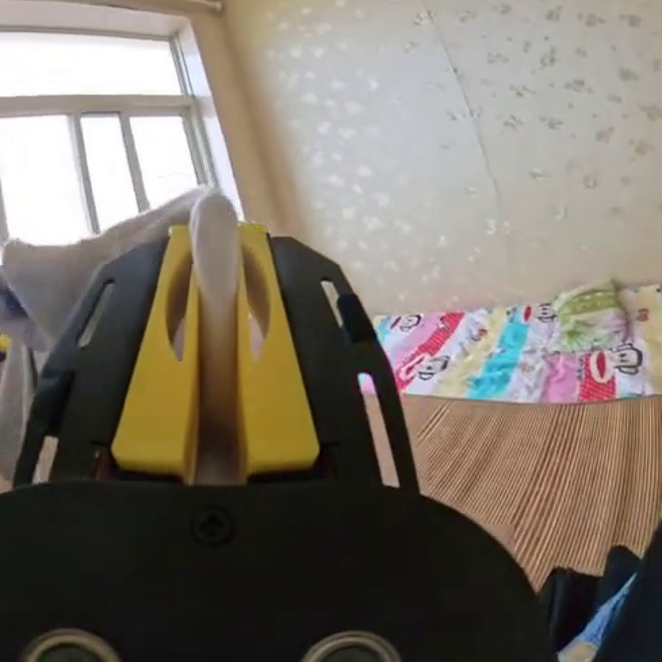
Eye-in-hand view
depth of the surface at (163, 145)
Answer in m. 2.37
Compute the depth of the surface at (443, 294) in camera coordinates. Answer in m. 2.36
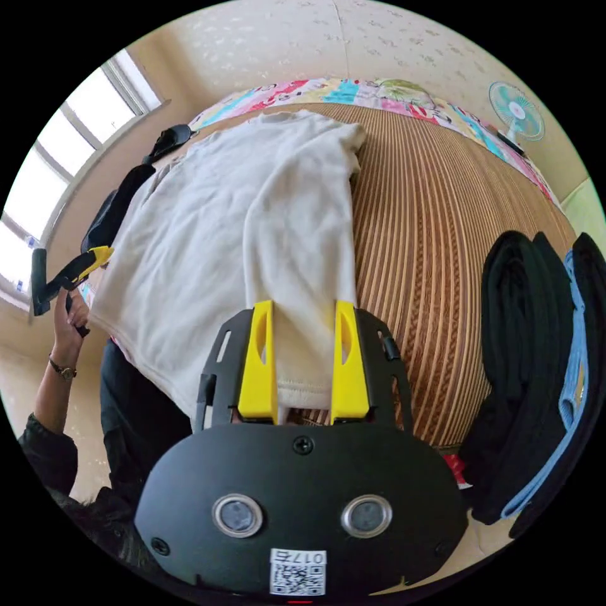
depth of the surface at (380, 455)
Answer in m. 0.04
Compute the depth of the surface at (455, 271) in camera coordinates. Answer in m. 0.21
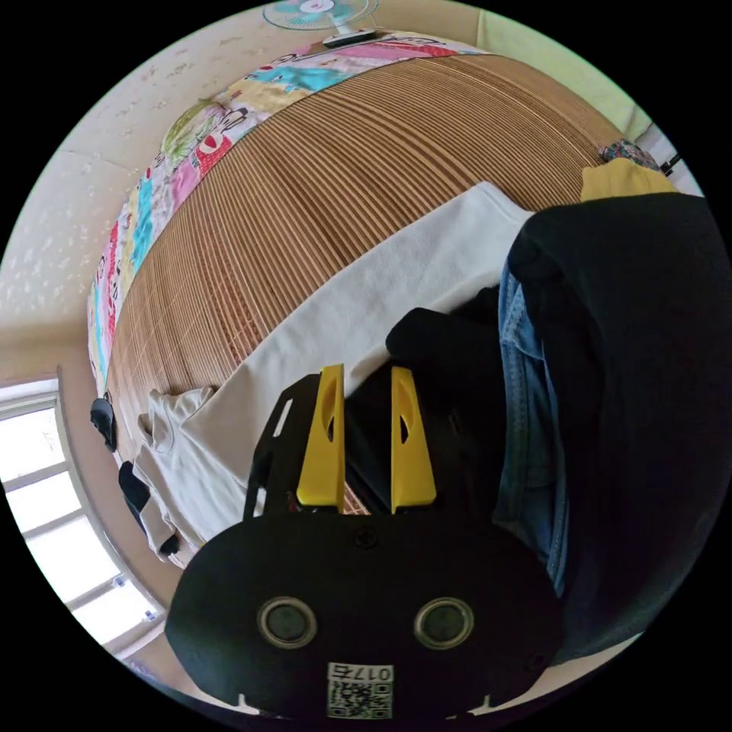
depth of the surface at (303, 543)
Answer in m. 0.04
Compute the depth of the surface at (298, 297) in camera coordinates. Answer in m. 0.28
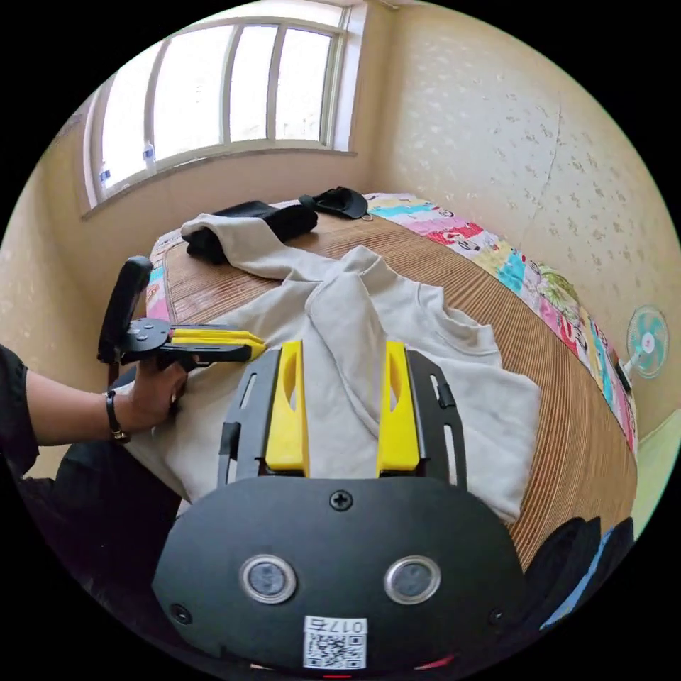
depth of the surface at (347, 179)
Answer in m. 1.49
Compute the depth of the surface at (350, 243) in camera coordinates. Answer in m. 0.66
